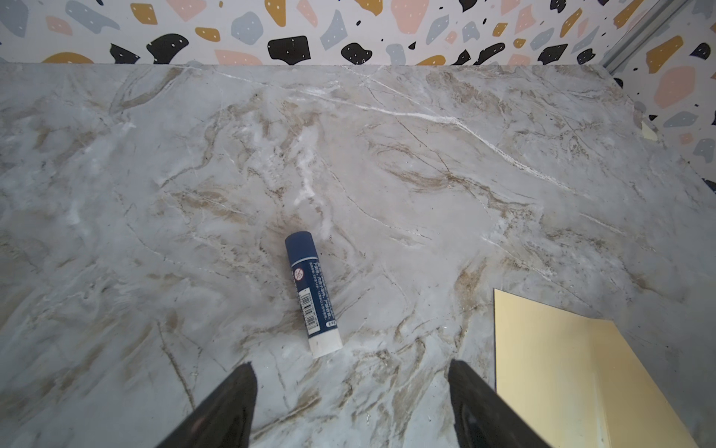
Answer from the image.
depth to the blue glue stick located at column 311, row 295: 20.2 centimeters
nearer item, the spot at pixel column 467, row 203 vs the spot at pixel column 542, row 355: the spot at pixel column 542, row 355
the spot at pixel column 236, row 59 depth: 34.5 centimeters
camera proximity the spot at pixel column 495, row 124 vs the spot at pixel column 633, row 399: the spot at pixel column 633, row 399
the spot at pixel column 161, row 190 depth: 24.1 centimeters
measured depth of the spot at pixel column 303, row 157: 28.6 centimeters
